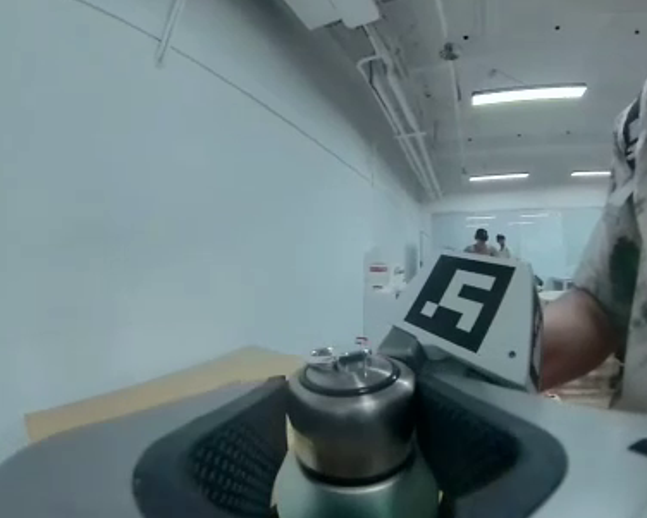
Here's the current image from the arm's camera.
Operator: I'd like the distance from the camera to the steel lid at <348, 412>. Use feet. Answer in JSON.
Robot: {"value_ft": 0.3}
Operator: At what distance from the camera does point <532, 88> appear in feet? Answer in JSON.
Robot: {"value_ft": 6.1}
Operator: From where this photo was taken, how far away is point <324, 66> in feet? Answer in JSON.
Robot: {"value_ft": 6.9}
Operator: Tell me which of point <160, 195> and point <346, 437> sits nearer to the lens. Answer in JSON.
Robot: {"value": "point <346, 437>"}
